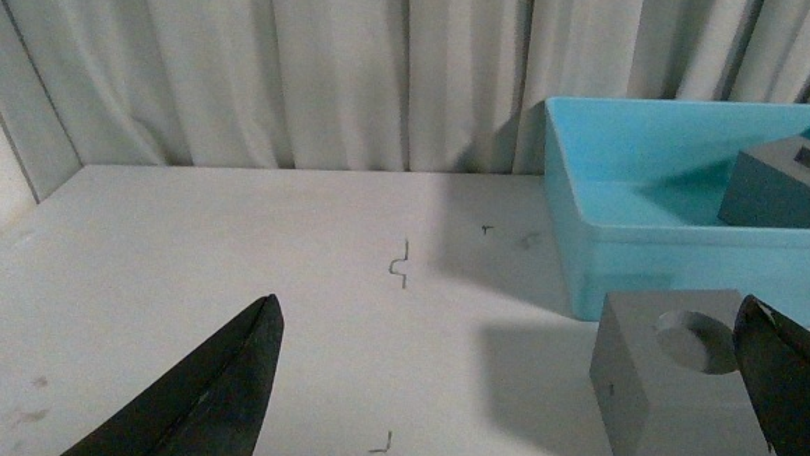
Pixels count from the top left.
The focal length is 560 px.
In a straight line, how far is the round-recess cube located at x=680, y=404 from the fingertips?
Estimated at 24 cm.
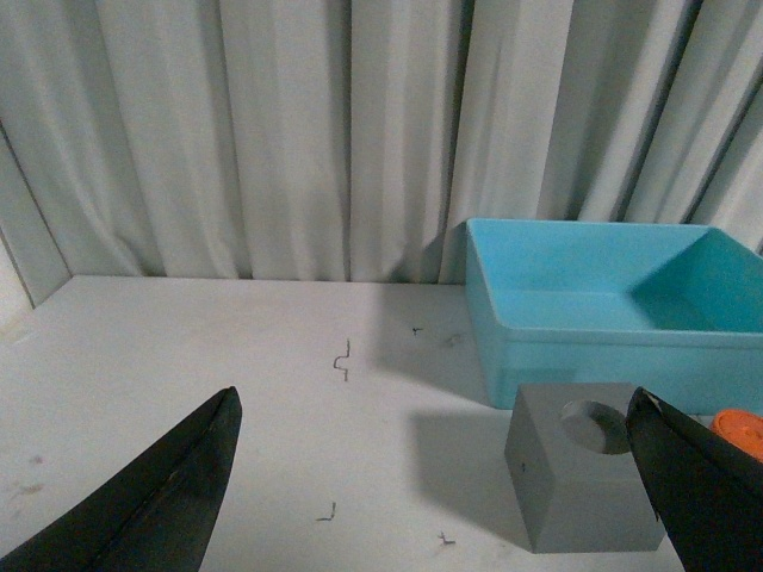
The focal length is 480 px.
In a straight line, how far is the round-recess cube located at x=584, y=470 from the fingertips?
Estimated at 25 cm.
